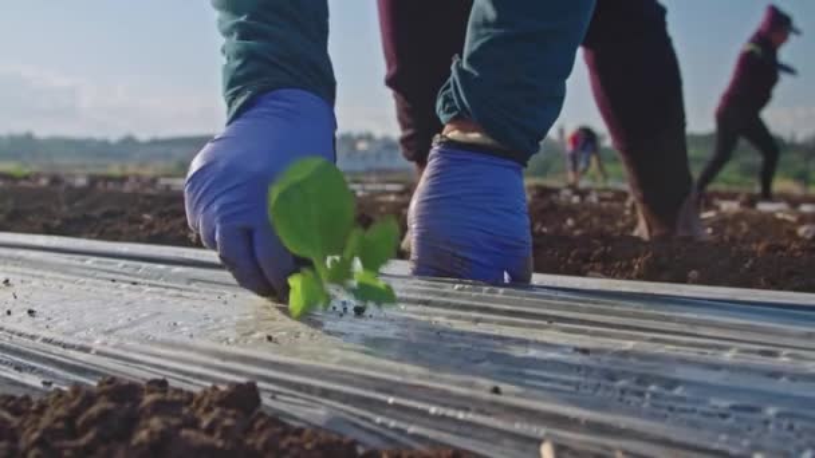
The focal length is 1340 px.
breadth of the blue rubber glove located at (251, 178): 12 cm
the seedling leaf located at (312, 209) grip opening: 6 cm
approx. length of the small plant located at (329, 237): 11 cm
